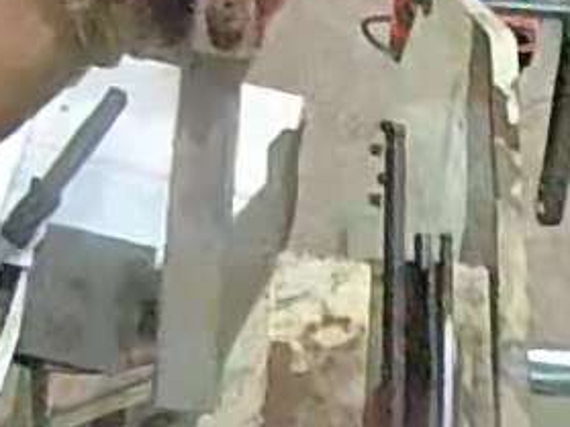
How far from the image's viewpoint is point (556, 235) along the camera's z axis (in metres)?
1.709

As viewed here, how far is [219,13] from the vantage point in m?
0.460

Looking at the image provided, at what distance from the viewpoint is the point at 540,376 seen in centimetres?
77.4

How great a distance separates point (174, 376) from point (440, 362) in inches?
5.09

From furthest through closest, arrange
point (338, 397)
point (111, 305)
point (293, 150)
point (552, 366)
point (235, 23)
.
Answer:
point (293, 150) → point (111, 305) → point (552, 366) → point (338, 397) → point (235, 23)

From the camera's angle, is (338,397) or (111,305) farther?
(111,305)

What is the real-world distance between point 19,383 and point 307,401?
3.064 feet

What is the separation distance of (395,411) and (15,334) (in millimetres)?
564

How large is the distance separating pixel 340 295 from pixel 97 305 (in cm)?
50.5

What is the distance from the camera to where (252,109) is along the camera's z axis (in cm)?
109.1

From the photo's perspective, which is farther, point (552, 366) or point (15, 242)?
point (15, 242)

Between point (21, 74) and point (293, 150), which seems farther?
point (293, 150)

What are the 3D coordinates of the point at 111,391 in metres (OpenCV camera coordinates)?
(-0.219, 0.224, 1.437)

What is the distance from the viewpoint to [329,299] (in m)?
0.523

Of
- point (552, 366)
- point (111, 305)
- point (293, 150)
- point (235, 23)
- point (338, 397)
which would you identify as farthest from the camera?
point (293, 150)

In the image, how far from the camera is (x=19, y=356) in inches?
38.82

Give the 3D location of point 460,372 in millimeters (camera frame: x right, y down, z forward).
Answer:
(77, 70, 513)

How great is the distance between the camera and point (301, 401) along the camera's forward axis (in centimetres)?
50.8

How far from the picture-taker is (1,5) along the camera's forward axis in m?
0.461

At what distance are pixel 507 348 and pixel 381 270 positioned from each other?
6.6cm

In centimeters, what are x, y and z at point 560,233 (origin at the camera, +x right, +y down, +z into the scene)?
(40.2, 3.0, 170.8)

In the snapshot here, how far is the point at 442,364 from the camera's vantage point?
1.681 ft

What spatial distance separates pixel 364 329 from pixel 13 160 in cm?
62.8
